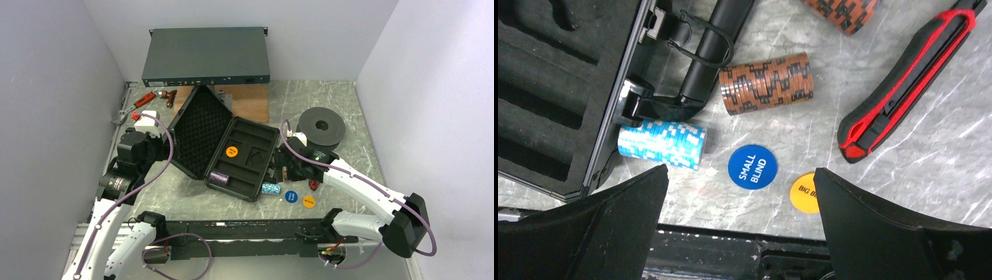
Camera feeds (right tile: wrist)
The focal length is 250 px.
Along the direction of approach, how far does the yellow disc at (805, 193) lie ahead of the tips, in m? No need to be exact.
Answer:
0.04
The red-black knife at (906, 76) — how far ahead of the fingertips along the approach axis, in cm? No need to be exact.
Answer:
9
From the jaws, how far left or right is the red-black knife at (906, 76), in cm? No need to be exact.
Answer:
right: 13
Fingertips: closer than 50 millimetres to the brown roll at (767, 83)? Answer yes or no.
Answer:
no
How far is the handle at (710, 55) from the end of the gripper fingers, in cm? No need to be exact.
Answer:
10
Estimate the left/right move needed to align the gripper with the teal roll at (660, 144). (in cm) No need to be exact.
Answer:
left: 7
